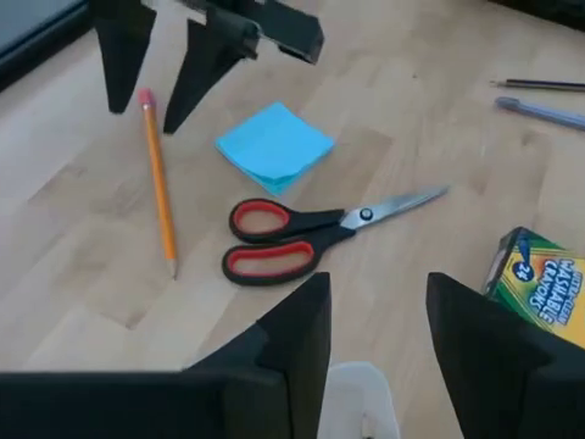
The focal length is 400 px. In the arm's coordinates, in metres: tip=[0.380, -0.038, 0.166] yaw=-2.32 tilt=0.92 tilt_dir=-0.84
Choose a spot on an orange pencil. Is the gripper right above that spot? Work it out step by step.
Orange pencil: at (157, 183)
Where the gripper would land: (332, 393)
Offset right in the picture ≈ -0.144 m
Offset up in the picture ≈ 0.157 m
Picture right, in the arm's axes = (cos(yaw), sin(yaw)) = (cos(-2.32), sin(-2.32)) = (-0.681, -0.732)
Picture up, in the arm's axes = (-sin(yaw), cos(yaw)) = (0.732, -0.681)
Move = offset right * picture right + offset up * picture up = -0.144 * (-0.681, -0.732) + 0.157 * (0.732, -0.681) = (0.213, -0.002) m
New position = tip + move = (0.380, -0.038) + (0.213, -0.002) = (0.593, -0.040) m
Length of the move = sqrt(0.213^2 + (-0.002)^2) = 0.213 m
Lined up (within 0.02 m)? 0.213 >= 0.02, so no
